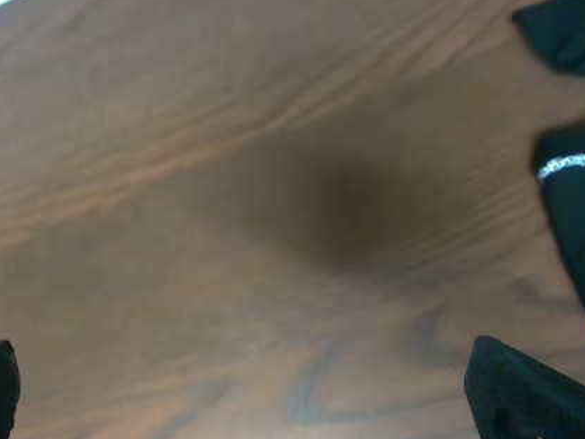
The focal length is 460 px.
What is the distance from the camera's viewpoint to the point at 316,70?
1.346 ft

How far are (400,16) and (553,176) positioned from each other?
19.3 centimetres

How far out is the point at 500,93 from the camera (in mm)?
376

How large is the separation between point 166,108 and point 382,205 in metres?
0.220

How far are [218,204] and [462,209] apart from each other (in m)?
0.187

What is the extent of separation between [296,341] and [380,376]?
6.0cm

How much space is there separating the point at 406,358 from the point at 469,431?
0.054 meters

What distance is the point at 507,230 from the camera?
1.102 feet

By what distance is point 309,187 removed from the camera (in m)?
0.370

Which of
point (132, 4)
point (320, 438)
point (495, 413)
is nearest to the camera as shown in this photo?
point (495, 413)

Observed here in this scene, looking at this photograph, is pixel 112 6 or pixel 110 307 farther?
pixel 112 6

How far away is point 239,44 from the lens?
435 millimetres

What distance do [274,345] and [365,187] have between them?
5.48 inches

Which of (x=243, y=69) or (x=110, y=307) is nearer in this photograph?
(x=110, y=307)

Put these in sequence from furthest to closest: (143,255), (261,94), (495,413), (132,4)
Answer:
(132,4) → (261,94) → (143,255) → (495,413)

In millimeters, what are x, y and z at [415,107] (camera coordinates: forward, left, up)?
(382, -99, 92)

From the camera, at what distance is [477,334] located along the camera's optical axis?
0.314 meters

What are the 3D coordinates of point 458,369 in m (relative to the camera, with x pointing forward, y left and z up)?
(0.308, -0.105, -0.096)

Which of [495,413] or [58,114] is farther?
[58,114]

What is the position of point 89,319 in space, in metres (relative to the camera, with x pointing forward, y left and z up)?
(0.356, 0.166, -0.081)

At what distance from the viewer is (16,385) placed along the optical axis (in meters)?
0.091

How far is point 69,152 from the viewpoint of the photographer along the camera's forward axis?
0.421 metres

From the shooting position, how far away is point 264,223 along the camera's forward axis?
14.35 inches
